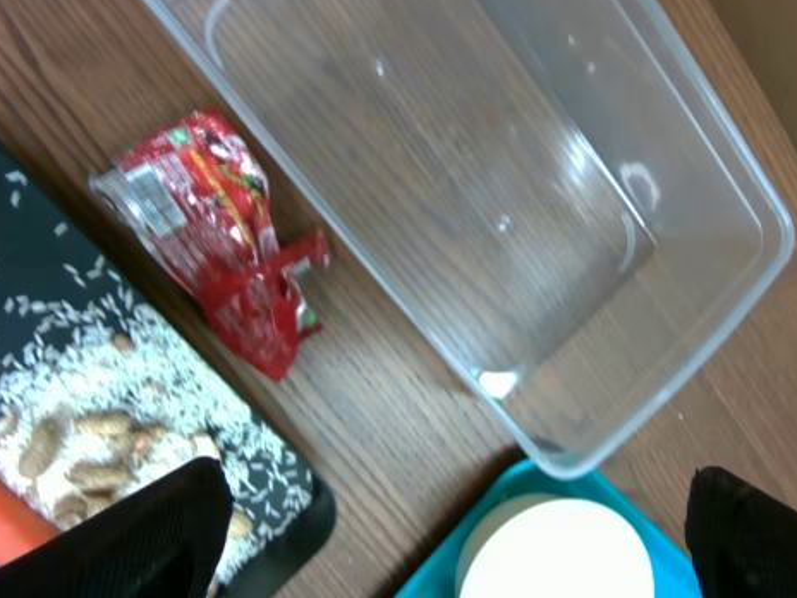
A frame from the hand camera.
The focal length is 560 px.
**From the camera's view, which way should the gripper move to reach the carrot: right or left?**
left

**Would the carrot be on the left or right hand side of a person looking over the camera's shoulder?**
left

